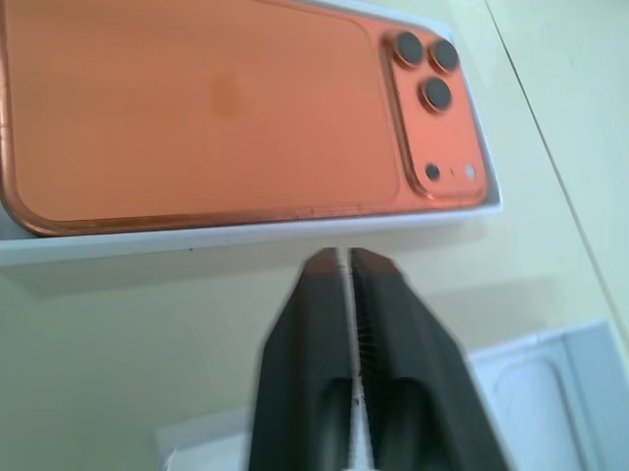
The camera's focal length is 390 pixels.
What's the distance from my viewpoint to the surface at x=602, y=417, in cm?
17.6 cm
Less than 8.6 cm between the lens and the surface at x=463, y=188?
No
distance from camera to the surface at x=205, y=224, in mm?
108 mm
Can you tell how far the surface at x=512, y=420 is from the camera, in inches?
6.5 in
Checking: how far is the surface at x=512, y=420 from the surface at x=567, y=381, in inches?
1.6 in
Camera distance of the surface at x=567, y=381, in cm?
18.3 cm
